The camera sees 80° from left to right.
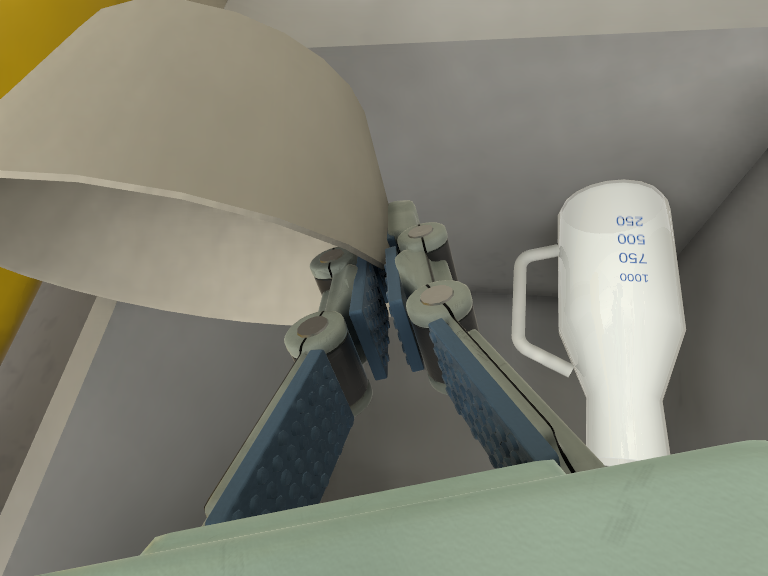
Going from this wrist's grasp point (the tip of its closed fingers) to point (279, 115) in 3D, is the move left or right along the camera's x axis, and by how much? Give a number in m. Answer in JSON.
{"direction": "left", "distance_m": 0.031}

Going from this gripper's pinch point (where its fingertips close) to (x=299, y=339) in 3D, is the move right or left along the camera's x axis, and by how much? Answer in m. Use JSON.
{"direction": "left", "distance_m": 0.021}

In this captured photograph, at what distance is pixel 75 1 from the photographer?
0.345m

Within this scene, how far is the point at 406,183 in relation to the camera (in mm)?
468

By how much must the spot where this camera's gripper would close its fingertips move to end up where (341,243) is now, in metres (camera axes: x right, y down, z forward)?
(-0.013, 0.000, -0.044)

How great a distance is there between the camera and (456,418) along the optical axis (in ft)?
1.977

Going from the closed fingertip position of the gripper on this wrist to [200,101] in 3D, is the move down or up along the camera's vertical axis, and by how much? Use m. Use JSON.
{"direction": "up", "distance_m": 0.037}

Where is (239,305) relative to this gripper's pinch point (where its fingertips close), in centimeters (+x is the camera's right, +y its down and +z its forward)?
(-8.3, 2.2, 9.0)

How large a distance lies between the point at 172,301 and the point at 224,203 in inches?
6.48

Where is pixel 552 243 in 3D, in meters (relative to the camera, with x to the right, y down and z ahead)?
(0.194, -0.051, 0.529)

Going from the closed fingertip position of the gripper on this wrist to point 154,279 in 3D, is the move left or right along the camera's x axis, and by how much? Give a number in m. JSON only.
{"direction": "left", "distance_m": 0.123}

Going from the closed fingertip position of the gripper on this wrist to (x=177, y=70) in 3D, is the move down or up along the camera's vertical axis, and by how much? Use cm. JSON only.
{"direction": "up", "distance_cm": 4.7}

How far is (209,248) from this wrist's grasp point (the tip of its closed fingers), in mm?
129

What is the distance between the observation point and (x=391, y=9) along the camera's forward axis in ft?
1.124

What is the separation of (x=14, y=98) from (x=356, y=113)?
10.2 cm

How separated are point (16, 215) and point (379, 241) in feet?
0.497

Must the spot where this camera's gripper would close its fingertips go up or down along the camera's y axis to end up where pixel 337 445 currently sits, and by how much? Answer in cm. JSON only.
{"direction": "down", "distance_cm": 5.0}

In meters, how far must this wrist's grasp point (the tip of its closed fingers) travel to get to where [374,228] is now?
0.026

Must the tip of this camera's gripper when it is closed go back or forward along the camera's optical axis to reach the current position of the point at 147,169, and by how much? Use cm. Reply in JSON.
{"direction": "back", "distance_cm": 6.5}

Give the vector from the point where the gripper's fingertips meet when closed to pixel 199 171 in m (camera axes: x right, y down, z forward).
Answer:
(-0.045, -0.015, -0.061)
